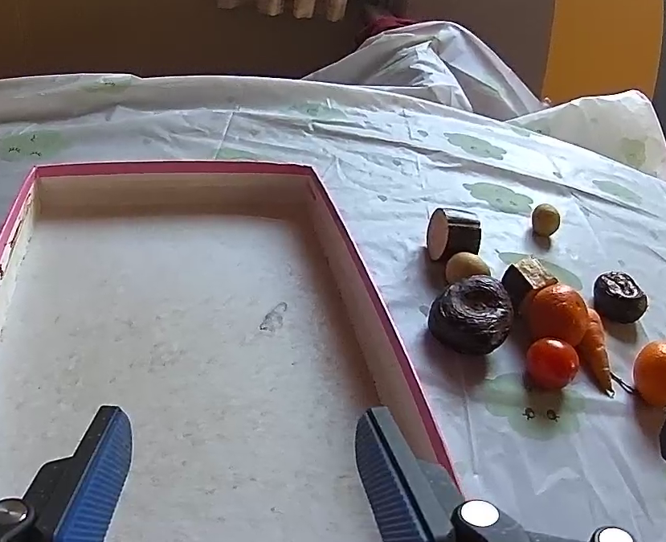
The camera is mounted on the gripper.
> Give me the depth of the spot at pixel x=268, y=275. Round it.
11 inches
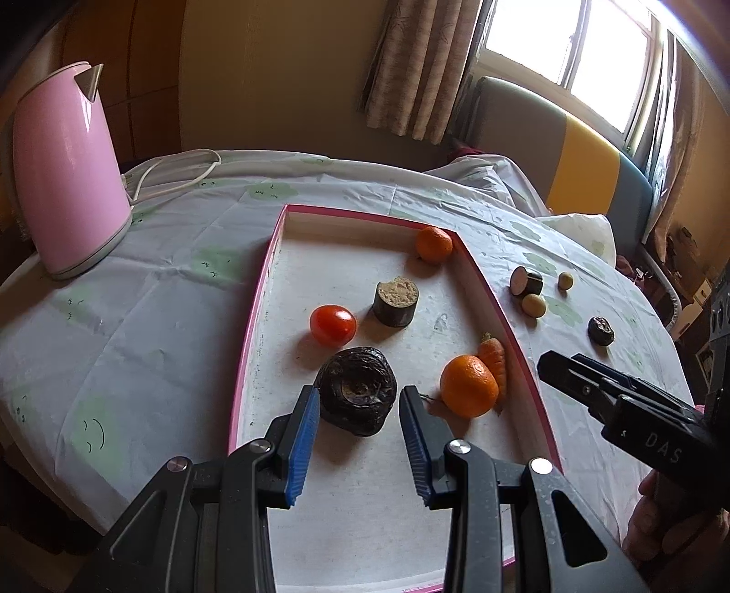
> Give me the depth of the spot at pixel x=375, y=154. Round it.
43 inches
